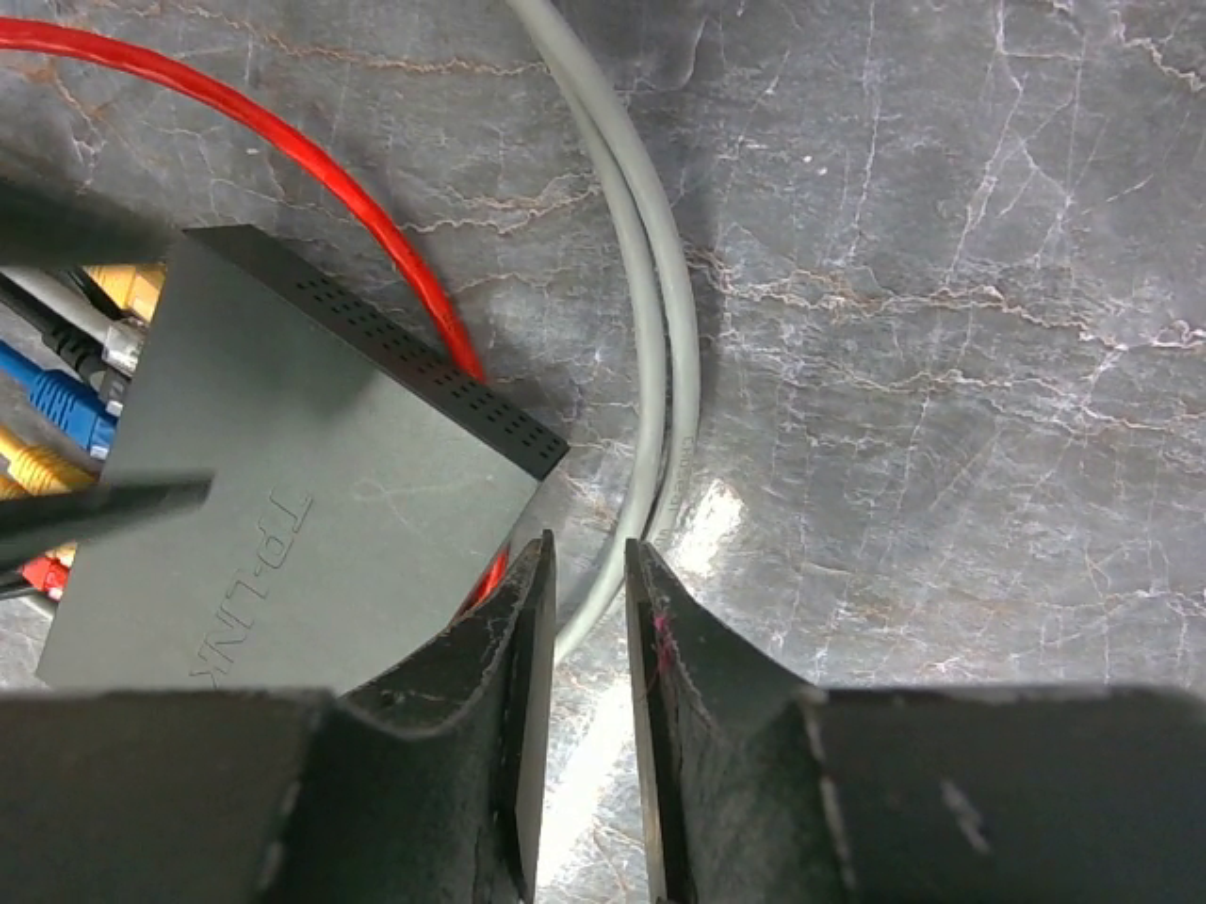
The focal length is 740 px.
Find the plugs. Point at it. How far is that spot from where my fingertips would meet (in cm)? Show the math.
Where the fingertips would meet: at (589, 557), depth ~ 14.9 cm
Plugs: at (66, 396), depth ~ 19.9 cm
Ahead = object depth - fingertip depth = 19.9 - 14.9 = 5.0 cm
Right of the fingertips ~ -14.4 cm
Down from the fingertips ~ -3.7 cm
Straight-line distance = sqrt(ahead**2 + right**2 + down**2) = sqrt(5.0**2 + (-14.4)**2 + (-3.7)**2) = 15.7 cm
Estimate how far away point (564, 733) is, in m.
0.232
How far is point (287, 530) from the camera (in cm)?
18.8
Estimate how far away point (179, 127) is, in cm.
18.5
